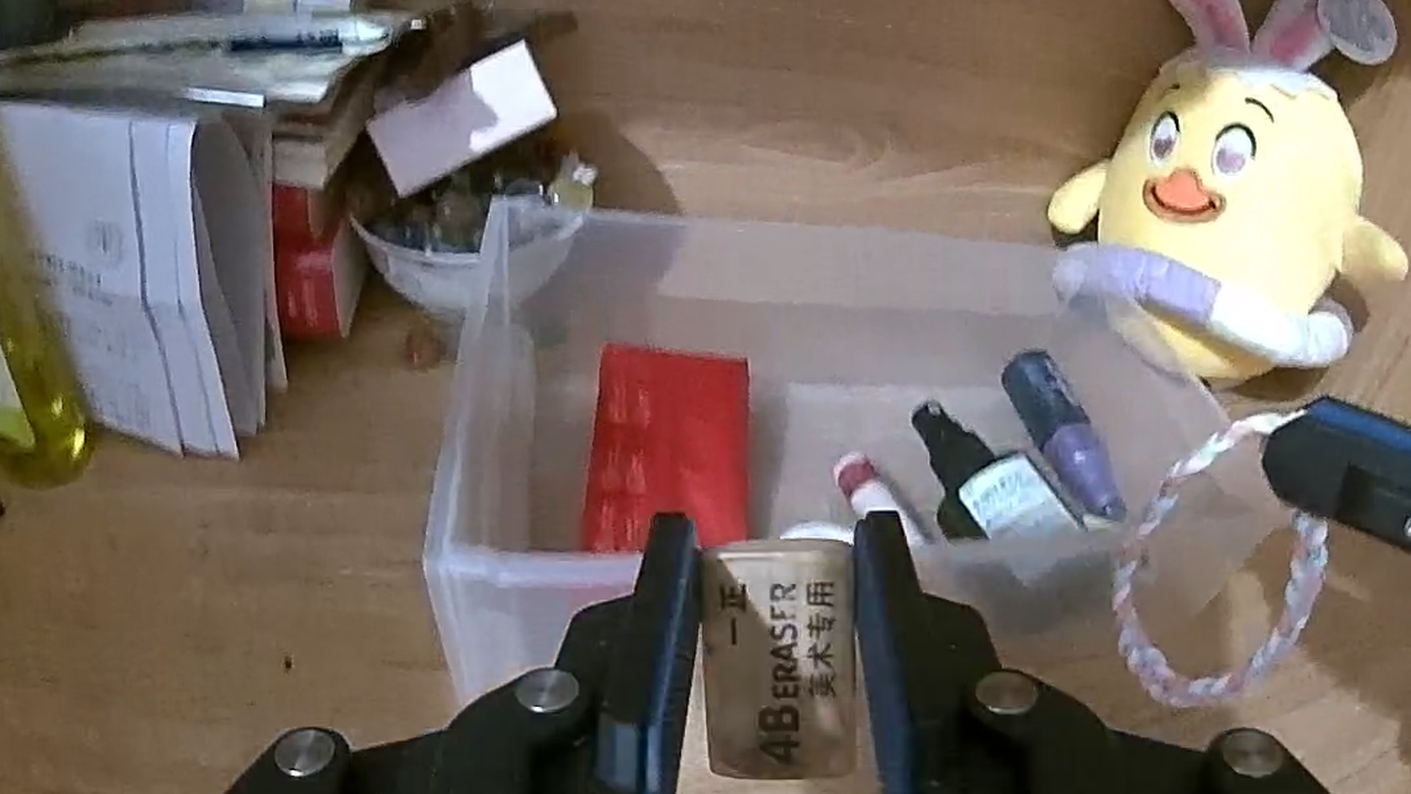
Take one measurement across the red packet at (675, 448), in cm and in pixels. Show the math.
Actual size ~ 5.5 cm
Opposite edges: (590, 448), (749, 448)
Size in the image = 749 - 590 = 159 px
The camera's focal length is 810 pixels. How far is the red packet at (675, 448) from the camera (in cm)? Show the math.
Distance from the camera = focal length * actual size / size in the image = 810 * 5.5 / 159 = 28.0 cm
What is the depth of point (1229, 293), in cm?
33.8
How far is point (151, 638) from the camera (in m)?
0.187
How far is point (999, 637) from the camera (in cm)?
23.2
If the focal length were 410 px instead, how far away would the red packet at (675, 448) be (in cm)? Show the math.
Distance from the camera = focal length * actual size / size in the image = 410 * 5.5 / 159 = 14.2 cm
